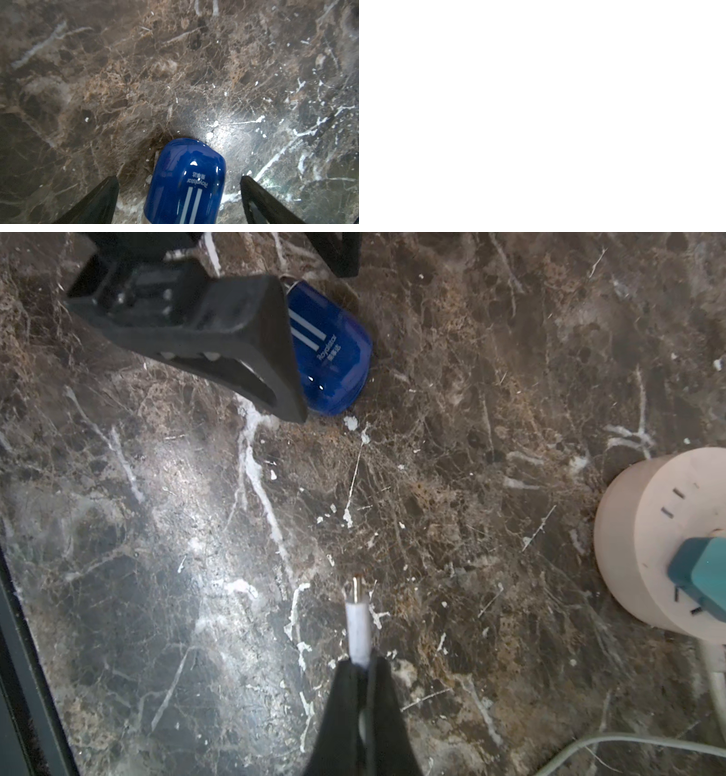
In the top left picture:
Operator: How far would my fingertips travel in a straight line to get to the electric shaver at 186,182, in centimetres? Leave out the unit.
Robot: 1.2
